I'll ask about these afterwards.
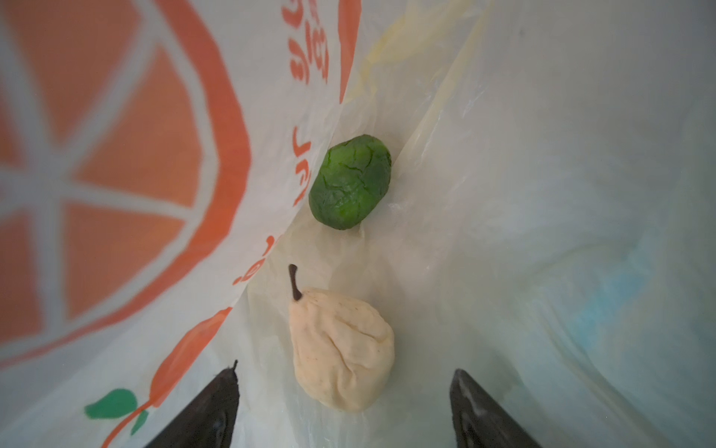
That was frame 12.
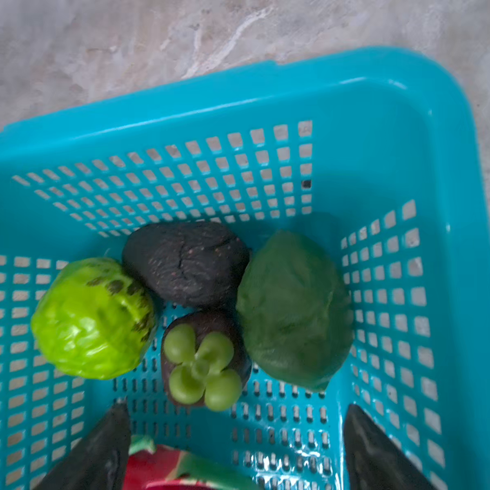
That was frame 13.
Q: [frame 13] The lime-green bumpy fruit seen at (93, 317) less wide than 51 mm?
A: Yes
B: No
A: B
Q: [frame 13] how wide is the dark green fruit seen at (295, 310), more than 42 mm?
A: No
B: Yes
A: B
